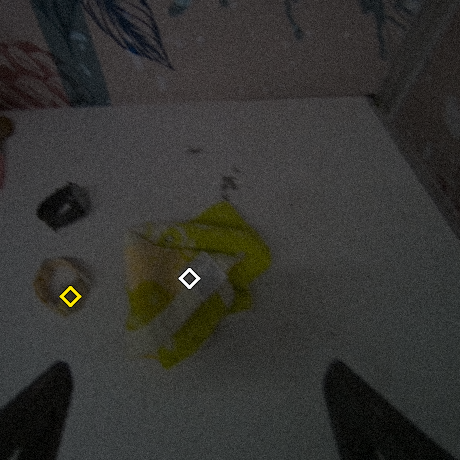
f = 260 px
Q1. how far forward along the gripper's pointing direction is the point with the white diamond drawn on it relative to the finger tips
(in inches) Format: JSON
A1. {"answer_in": 5}

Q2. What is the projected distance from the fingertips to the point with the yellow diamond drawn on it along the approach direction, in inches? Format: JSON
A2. {"answer_in": 6}

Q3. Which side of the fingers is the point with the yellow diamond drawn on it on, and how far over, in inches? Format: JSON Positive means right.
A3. {"right_in": -5}

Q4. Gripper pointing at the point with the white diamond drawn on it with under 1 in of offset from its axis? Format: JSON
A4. {"answer": false}

